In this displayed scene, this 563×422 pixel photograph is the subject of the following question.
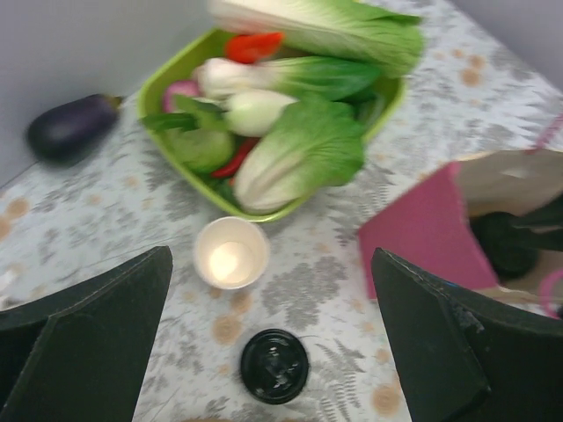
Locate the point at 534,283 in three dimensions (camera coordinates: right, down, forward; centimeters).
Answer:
(30.2, 8.1, 39.6)

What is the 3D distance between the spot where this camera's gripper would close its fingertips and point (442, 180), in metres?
0.202

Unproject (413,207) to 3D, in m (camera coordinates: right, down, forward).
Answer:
(0.136, -0.007, 0.336)

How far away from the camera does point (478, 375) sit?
0.239ft

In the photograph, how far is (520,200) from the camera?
41.8 centimetres

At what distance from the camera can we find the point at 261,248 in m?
0.429

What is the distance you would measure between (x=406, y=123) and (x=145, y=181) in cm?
44.2

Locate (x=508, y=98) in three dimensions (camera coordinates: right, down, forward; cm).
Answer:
(43.0, -21.1, 62.5)

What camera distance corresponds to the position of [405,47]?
0.464 metres

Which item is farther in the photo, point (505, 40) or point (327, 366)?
point (505, 40)

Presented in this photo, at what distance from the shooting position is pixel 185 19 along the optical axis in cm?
54.9

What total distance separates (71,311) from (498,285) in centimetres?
28.1

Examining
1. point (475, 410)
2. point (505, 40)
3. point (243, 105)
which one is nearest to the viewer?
point (475, 410)

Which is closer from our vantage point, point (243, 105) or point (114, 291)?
point (114, 291)

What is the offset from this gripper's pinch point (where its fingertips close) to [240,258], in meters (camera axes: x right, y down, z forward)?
(-0.044, 0.042, 0.311)

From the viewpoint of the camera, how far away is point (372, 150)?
1.871 ft

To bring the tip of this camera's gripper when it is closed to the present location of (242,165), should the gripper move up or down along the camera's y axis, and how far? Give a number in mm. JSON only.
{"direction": "up", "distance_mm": 78}

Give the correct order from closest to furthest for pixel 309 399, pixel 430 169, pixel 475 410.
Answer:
pixel 475 410 → pixel 309 399 → pixel 430 169

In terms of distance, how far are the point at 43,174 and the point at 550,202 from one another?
62.1cm

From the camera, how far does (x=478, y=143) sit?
59.3cm

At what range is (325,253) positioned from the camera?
516 mm

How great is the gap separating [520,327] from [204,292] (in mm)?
452

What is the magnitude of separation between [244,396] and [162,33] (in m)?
0.547

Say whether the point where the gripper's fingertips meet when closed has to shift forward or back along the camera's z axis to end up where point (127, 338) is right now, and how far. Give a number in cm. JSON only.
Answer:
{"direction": "back", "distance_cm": 4.2}

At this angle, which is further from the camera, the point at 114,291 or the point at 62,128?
the point at 62,128

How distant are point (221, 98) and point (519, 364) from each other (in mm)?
457

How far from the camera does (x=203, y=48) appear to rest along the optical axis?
1.684 feet
